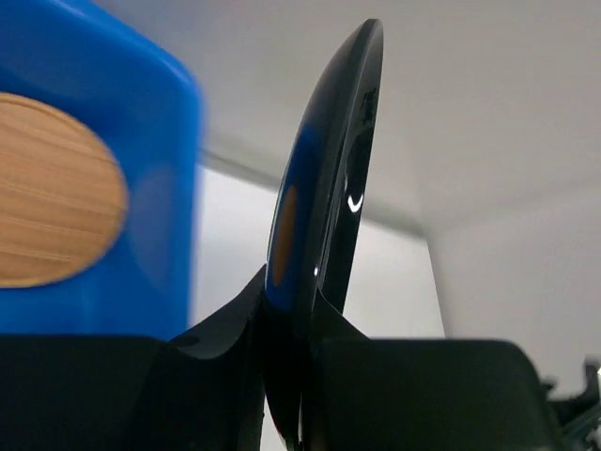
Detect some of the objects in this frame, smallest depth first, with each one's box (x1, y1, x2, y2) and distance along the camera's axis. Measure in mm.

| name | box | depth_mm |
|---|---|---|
| blue plastic tray | [0, 0, 201, 338] | 317 |
| round wooden board | [0, 93, 127, 288] | 355 |

